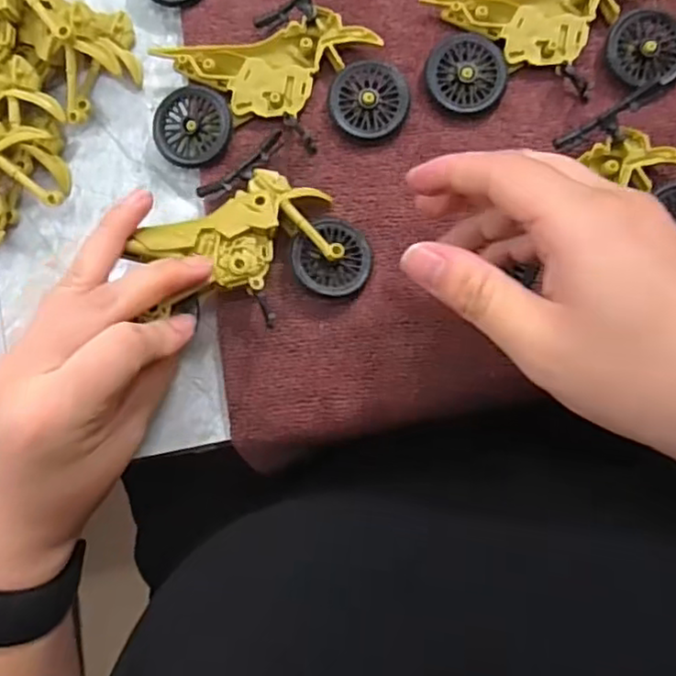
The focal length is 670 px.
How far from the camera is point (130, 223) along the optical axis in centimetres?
27.1

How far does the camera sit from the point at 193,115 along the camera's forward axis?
0.30m

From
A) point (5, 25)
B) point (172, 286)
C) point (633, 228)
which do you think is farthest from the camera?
point (5, 25)

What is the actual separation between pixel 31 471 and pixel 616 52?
31.0cm

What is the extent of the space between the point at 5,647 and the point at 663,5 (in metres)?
0.41

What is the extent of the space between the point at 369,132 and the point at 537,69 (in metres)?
0.09

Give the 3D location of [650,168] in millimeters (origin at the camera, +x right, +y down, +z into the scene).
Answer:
(142, -78, 307)

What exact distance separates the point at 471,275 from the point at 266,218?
0.348ft

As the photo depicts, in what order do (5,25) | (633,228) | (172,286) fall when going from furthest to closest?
(5,25)
(172,286)
(633,228)

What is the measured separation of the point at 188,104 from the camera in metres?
0.30

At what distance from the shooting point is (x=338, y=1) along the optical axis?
0.32 m

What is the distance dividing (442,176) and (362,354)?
0.10 m

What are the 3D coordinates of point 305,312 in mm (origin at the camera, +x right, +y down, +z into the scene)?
(-16, -13, 313)

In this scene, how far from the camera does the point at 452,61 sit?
30.8cm

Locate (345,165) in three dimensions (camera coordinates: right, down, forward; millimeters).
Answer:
(3, -83, 315)

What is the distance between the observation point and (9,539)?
0.863ft

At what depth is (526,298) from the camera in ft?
0.71

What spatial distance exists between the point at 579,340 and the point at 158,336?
150mm

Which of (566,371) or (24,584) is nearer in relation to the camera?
(566,371)

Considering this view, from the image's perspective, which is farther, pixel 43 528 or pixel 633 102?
pixel 633 102

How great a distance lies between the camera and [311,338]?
31.1 centimetres

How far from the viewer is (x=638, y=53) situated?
0.31m
